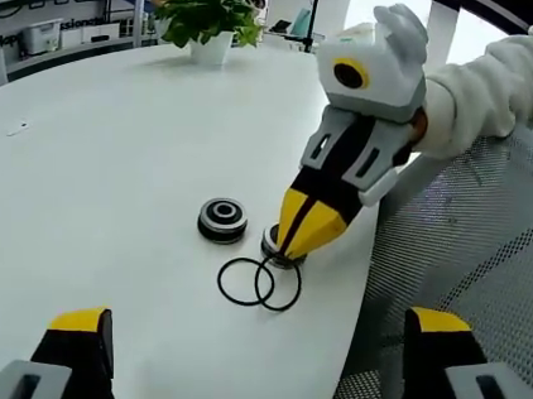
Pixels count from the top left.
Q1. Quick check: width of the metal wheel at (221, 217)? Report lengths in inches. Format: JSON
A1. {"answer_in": 1.7}

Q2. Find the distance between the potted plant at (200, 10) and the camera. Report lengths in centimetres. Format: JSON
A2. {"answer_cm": 68.3}

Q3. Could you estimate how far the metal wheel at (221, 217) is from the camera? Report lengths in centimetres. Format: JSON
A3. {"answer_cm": 22.5}

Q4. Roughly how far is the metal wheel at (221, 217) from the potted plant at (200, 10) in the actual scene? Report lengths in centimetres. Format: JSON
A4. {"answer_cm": 76.8}

